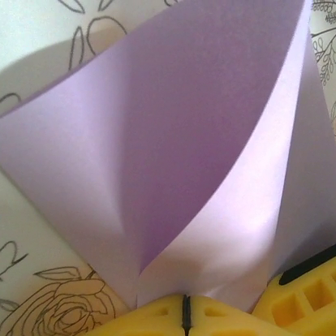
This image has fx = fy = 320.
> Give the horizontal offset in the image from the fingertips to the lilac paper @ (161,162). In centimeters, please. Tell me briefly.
Approximately 0.6 cm to the left.
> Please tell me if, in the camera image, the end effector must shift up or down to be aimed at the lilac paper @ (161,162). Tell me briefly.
Should be up.
